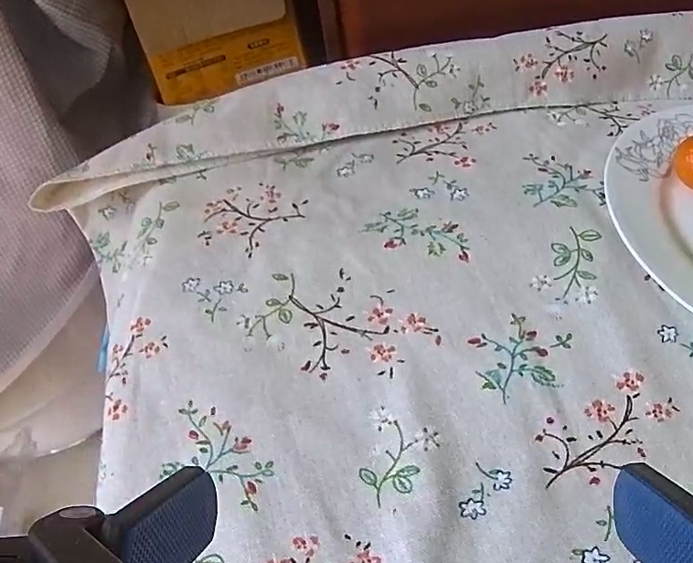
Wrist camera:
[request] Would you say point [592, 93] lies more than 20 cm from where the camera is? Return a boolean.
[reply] true
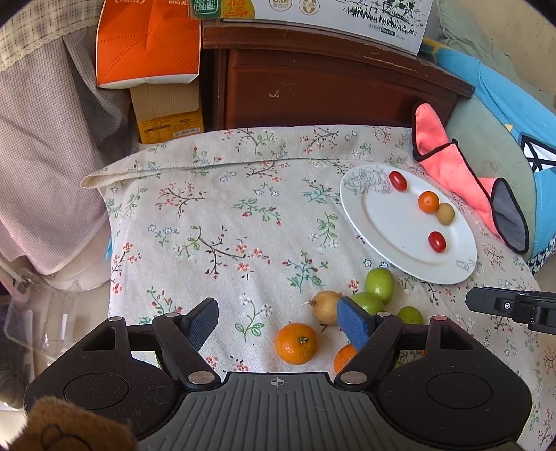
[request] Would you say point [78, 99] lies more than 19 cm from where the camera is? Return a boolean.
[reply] true
